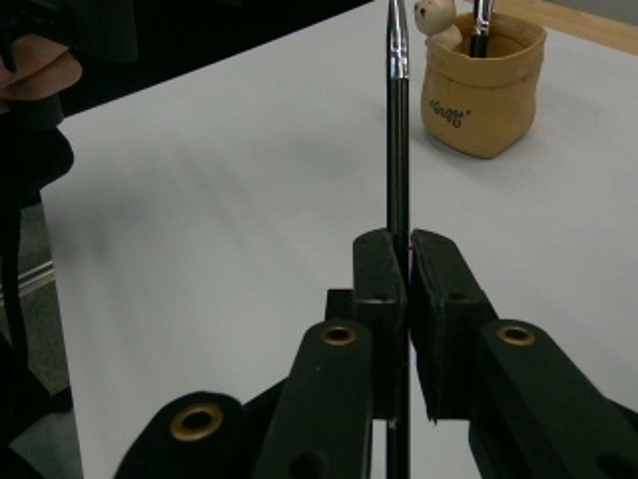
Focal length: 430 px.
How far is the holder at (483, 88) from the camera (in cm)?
28.9
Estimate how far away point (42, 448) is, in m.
0.35
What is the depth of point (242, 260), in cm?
28.3
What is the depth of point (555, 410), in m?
0.05
